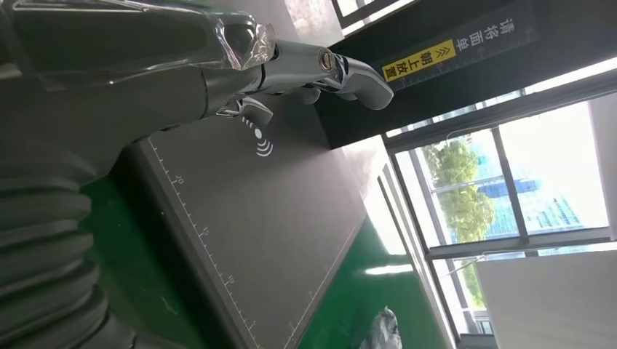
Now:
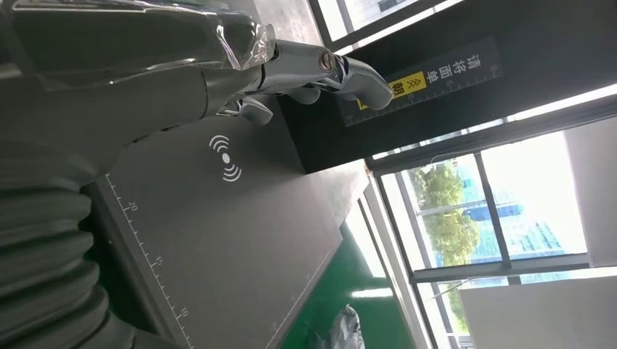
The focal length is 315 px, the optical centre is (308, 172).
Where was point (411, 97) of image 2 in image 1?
[439, 67]
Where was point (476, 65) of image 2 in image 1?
[509, 29]
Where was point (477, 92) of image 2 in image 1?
[510, 58]
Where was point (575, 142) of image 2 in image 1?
[600, 112]
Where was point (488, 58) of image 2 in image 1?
[523, 21]
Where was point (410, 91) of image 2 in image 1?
[439, 61]
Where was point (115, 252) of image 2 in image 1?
[167, 223]
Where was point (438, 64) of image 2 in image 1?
[467, 31]
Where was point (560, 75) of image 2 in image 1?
[602, 36]
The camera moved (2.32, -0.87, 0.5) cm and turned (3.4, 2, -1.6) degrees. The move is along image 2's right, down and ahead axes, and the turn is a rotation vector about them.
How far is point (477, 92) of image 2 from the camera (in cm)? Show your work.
Match in image 1: (510, 58)
Lens distortion: small
Corrected for the turn = (510, 58) rotated by (-3.4, -2, 1.6) degrees = (494, 86)
Parallax in x = 494 - 477 = 17 px
Pixels from centre = 494 - 308 = 186 px
Depth = (focal length × move right - pixels from centre × move ahead) / parallax = (315 × 2.32 - 186 × 0.5) / 17 = (730.8 - 93) / 17 = 637.8 / 17 = 37.5 cm
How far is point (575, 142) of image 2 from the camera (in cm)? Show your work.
Match in image 1: (600, 112)
Lens distortion: small
Corrected for the turn = (600, 112) rotated by (-3.4, -2, 1.6) degrees = (579, 140)
Parallax in x = 579 - 575 = 4 px, too small to triangulate
Estimated depth ≈ 213.1 cm
